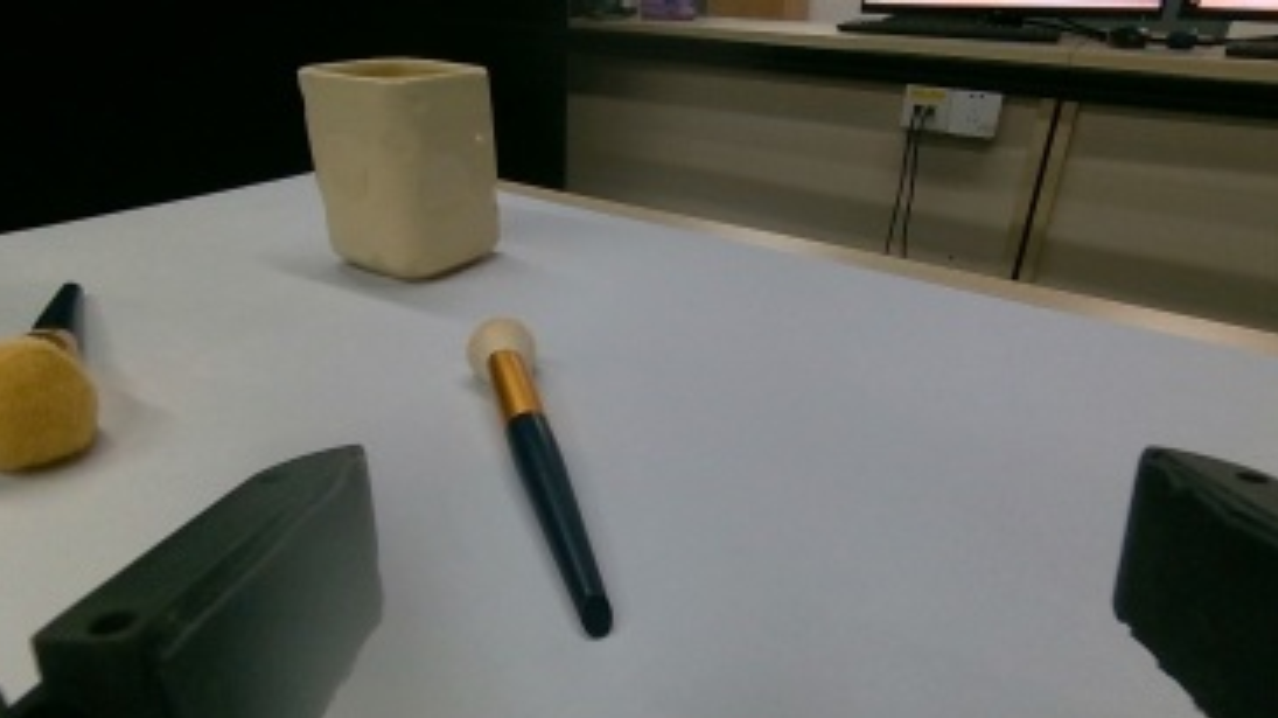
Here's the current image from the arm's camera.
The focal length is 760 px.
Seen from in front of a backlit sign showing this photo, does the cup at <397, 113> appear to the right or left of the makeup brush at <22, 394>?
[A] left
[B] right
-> B
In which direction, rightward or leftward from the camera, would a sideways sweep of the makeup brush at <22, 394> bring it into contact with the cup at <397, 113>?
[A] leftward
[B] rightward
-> B
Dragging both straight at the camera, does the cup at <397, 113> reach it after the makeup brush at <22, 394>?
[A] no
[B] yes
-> B
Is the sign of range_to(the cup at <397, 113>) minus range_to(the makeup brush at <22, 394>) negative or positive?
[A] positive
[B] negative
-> A
